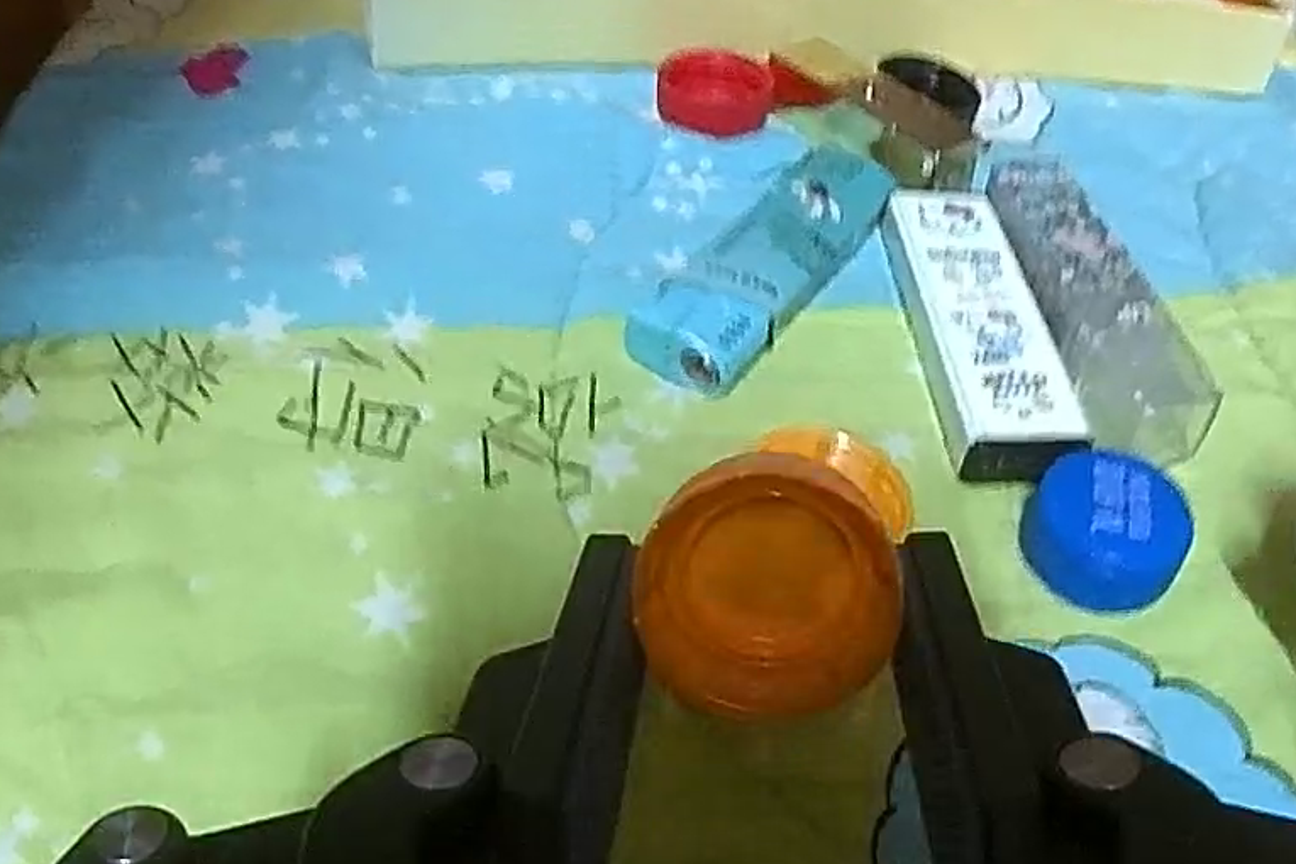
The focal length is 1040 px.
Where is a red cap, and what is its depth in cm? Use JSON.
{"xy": [714, 94], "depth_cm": 25.9}
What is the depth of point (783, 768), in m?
0.136
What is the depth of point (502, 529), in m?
0.158
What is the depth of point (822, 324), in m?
0.211
